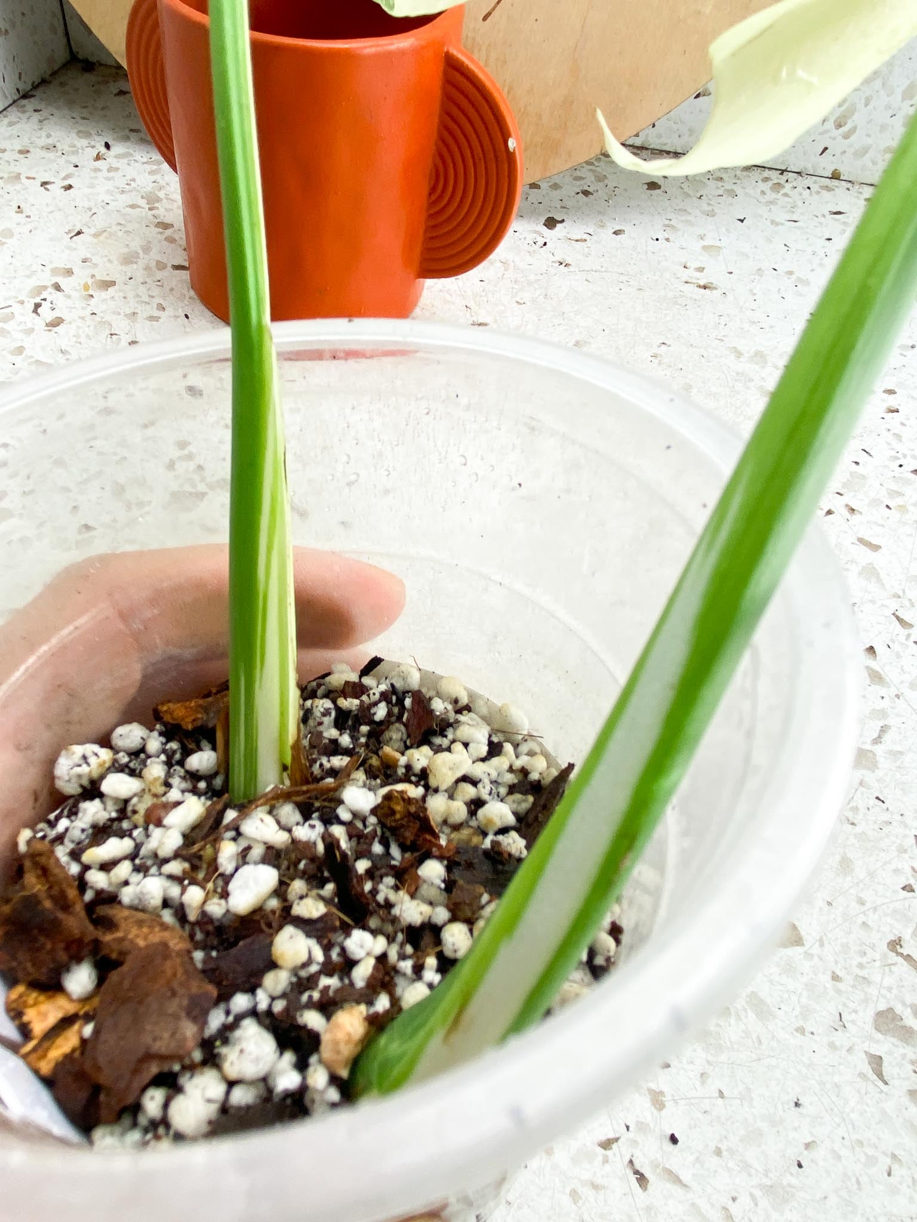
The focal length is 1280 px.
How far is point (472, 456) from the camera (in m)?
0.24
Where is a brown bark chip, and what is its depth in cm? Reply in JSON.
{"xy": [144, 1024], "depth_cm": 18.7}
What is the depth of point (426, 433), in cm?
24.2
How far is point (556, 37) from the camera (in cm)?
37.5
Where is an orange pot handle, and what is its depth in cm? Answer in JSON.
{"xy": [471, 172], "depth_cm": 31.3}
